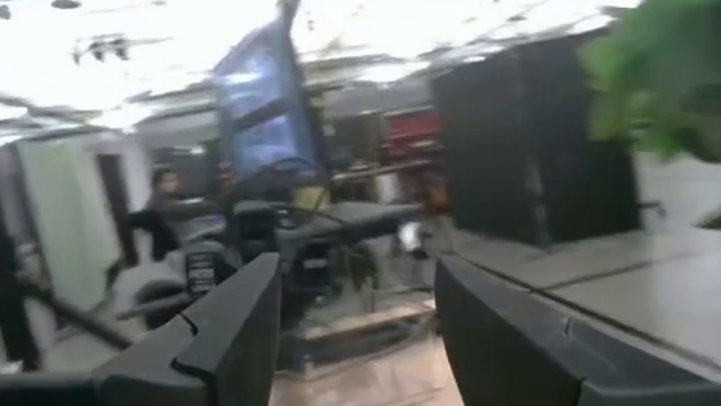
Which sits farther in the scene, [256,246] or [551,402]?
[256,246]

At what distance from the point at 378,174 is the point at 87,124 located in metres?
2.68

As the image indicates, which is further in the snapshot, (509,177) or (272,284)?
(509,177)

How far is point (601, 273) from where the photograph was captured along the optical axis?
3648mm

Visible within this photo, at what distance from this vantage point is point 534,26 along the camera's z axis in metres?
4.59

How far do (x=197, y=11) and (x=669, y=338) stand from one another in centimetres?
401.9

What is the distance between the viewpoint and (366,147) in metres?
4.75

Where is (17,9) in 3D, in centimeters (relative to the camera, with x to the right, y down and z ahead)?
(-278.4, -156.7, 369.7)

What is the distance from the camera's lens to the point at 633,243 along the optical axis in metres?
4.19

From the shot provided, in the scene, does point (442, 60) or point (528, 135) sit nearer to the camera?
point (528, 135)

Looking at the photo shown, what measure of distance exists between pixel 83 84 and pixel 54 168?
763 mm

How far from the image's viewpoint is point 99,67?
4002mm

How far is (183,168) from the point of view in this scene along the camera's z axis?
340.1cm

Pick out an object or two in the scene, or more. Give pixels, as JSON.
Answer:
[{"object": "blurred person", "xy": [156, 222]}]

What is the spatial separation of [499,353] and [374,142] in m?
4.72

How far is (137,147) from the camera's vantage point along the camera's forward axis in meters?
4.22

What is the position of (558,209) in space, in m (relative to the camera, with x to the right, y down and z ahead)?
(1.633, 0.054, 4.288)

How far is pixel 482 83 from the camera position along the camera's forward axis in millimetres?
4403
